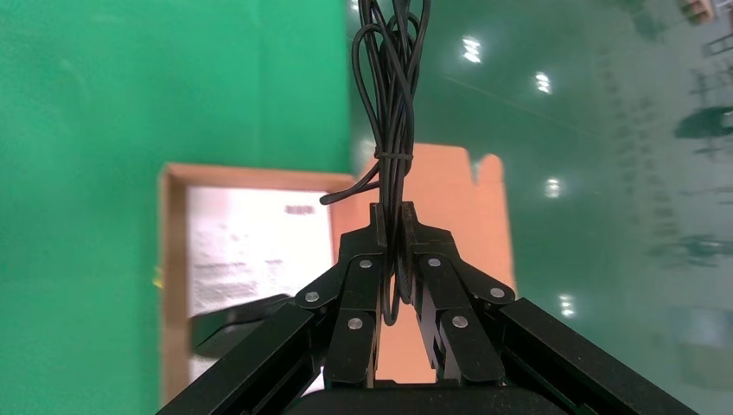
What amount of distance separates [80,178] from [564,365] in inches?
14.33

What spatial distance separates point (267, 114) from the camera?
0.417 metres

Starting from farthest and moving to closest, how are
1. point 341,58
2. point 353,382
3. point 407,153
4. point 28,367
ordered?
point 341,58, point 28,367, point 407,153, point 353,382

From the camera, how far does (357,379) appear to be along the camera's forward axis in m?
0.073

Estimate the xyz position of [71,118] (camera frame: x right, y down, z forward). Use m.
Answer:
(-0.246, -0.077, 0.308)

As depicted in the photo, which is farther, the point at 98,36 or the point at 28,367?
the point at 98,36

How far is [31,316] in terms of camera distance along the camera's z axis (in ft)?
0.907

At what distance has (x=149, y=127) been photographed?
0.343 metres

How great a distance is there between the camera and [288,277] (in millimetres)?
397

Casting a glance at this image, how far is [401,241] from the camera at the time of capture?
5.60 inches

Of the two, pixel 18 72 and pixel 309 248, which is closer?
pixel 18 72

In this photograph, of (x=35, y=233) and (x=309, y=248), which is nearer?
(x=35, y=233)

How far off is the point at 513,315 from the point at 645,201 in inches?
50.39

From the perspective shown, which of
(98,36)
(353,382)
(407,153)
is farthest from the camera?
(98,36)

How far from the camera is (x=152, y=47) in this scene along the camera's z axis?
355 millimetres

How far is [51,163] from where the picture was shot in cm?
29.6

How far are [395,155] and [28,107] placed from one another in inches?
12.73

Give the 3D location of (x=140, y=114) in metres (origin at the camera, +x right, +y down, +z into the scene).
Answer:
(-0.208, -0.088, 0.340)

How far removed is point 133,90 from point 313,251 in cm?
23.1

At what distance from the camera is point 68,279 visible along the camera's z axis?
11.50 inches

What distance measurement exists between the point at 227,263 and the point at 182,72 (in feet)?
0.632

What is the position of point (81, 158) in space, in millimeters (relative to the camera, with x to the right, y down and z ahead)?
(-238, -44, 309)

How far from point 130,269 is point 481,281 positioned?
12.48 inches
